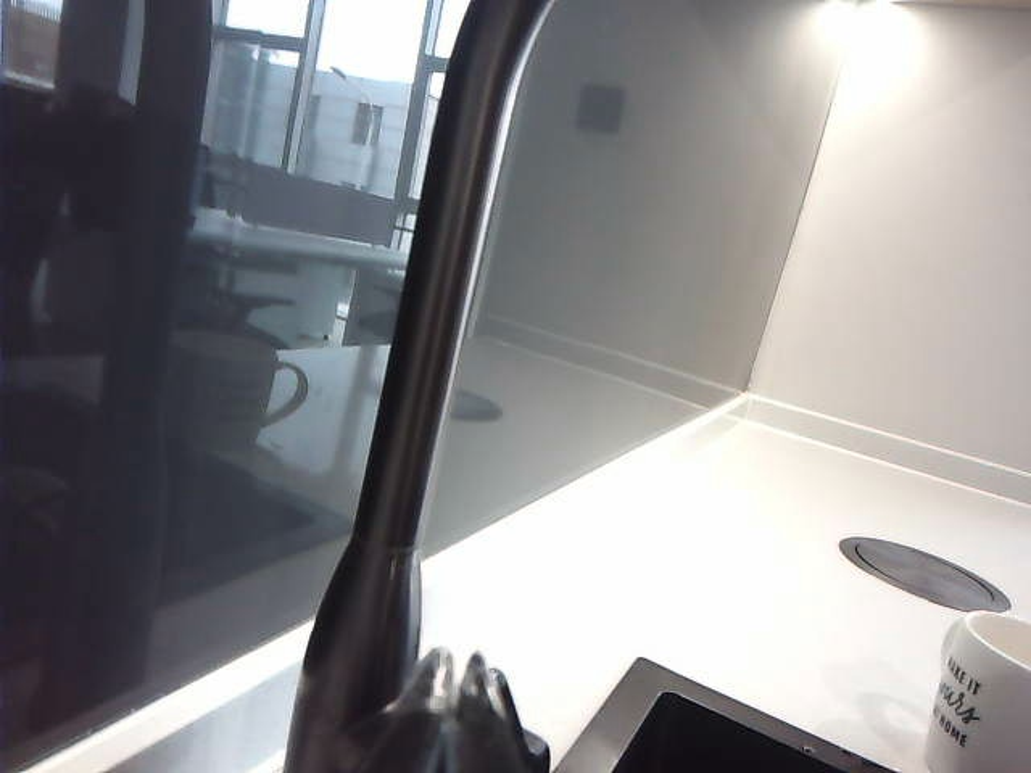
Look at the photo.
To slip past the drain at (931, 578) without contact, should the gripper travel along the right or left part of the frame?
left
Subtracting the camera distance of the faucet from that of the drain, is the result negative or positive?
positive
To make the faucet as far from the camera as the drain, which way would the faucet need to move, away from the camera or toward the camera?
away from the camera
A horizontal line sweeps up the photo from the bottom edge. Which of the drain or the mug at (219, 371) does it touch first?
the drain
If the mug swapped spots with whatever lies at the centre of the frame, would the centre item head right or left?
left
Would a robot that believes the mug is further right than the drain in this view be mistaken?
yes
